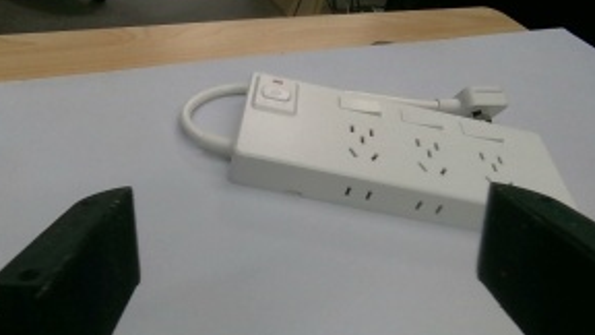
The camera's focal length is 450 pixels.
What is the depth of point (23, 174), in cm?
24.6
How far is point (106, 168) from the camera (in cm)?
26.0
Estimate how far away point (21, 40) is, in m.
0.37
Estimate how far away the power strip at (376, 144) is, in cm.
29.9
